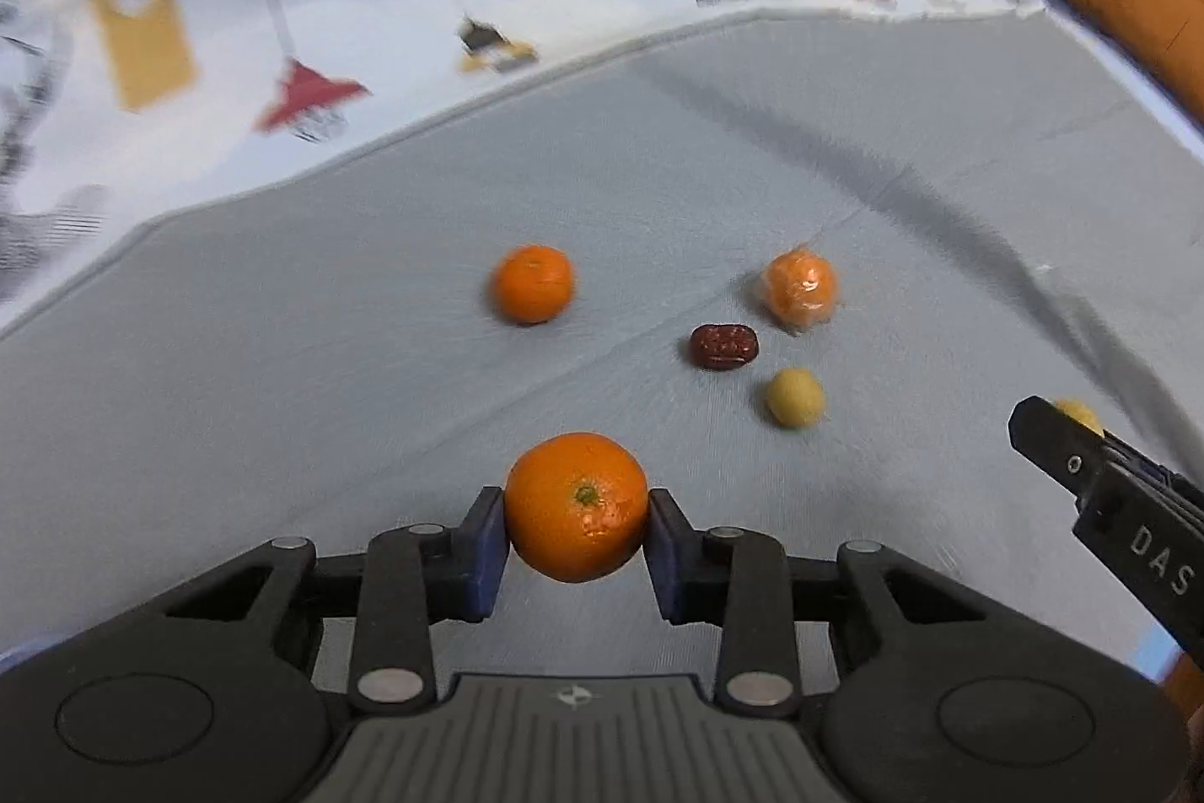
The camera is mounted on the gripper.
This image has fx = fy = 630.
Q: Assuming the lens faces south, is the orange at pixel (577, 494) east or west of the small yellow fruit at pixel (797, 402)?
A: east
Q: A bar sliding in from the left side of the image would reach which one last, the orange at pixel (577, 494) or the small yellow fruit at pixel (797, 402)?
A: the small yellow fruit
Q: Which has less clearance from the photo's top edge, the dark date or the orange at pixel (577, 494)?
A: the dark date
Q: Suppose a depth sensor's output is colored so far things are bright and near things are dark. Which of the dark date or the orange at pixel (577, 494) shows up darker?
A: the orange
